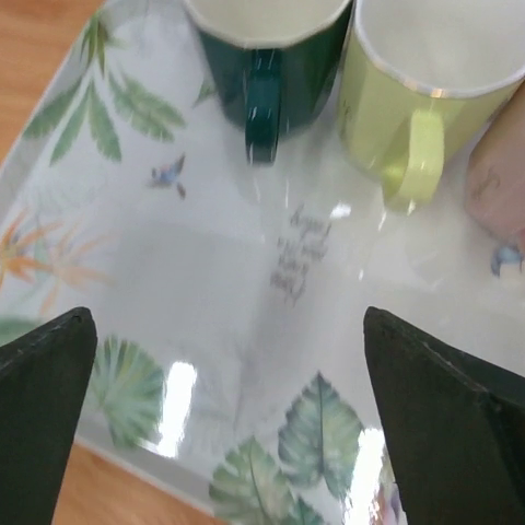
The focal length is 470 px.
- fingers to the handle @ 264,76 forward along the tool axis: 5 inches
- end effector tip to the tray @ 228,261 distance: 6 inches
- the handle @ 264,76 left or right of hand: right
